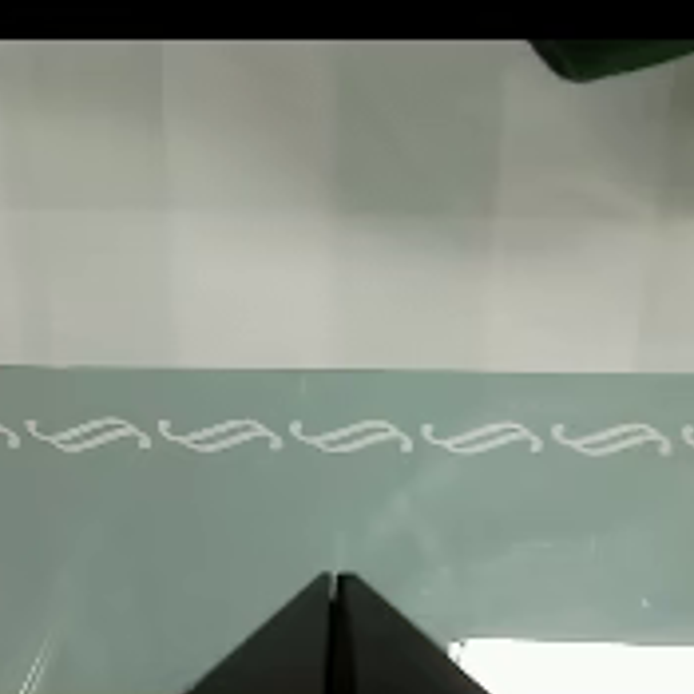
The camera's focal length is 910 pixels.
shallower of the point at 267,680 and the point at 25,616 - the point at 267,680
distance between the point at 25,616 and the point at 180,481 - 68 millimetres
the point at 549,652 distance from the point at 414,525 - 63 millimetres
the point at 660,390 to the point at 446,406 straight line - 63 millimetres
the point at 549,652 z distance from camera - 287 millimetres
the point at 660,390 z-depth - 267 millimetres
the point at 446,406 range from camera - 265 millimetres
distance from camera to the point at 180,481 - 268 millimetres
